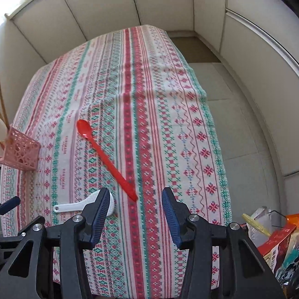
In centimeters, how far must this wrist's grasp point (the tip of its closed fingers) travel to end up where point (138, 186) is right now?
8.7

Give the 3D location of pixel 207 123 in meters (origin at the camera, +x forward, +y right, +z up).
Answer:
(0.233, 0.104, 0.046)

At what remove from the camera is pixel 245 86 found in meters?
0.53

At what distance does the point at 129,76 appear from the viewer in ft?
0.98

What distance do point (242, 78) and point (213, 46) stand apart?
0.31m

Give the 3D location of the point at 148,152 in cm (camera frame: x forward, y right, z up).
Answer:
(22.9, -0.2, -0.4)

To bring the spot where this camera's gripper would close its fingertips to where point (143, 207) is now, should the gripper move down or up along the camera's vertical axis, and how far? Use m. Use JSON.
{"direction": "down", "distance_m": 0.045}

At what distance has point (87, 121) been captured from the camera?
10.47 inches

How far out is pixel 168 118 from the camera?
0.24m

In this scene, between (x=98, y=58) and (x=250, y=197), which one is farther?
(x=250, y=197)

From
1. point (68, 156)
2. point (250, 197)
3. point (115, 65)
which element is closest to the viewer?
point (68, 156)

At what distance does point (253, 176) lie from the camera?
47.8 centimetres

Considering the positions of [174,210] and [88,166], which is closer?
[174,210]

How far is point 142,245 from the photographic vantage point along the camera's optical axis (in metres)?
0.18

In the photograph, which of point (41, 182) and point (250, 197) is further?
point (250, 197)

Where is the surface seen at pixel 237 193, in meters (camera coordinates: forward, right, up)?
(0.468, 0.360, -0.170)

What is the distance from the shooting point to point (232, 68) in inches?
22.72

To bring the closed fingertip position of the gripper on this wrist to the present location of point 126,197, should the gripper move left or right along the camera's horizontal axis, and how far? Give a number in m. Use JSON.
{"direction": "left", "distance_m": 0.025}

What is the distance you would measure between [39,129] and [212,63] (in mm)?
945

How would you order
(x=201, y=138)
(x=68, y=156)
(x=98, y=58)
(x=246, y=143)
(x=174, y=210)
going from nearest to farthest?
(x=174, y=210) < (x=201, y=138) < (x=68, y=156) < (x=98, y=58) < (x=246, y=143)

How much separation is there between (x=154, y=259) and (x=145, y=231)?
52 millimetres

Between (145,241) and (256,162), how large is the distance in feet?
1.90

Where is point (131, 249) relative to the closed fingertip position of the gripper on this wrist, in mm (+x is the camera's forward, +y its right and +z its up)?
(51, -15, -114)

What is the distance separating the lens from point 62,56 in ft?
1.34

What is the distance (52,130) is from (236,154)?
2.128ft

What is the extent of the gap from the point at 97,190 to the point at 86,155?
0.226ft

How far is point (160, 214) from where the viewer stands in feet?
0.64
